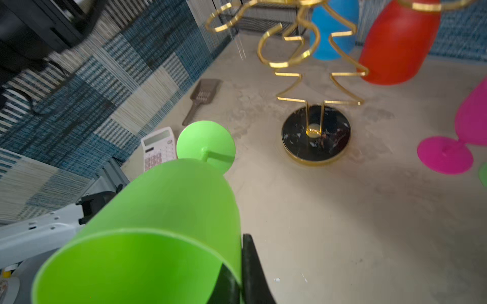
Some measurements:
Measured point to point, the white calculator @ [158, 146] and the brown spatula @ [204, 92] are 241 mm apart.
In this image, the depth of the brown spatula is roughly 631 mm.
